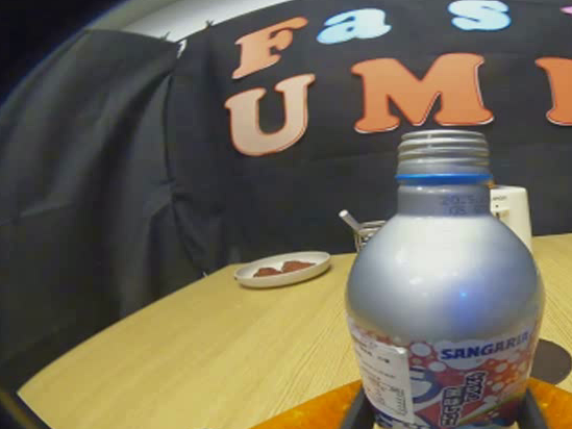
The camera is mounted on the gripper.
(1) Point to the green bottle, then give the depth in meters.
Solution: Not visible
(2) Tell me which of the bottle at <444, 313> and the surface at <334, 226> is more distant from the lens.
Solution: surface at <334, 226>
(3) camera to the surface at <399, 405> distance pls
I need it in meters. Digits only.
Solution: 0.088
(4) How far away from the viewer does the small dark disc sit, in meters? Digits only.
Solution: 0.161
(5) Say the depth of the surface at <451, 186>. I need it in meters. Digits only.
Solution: 0.084
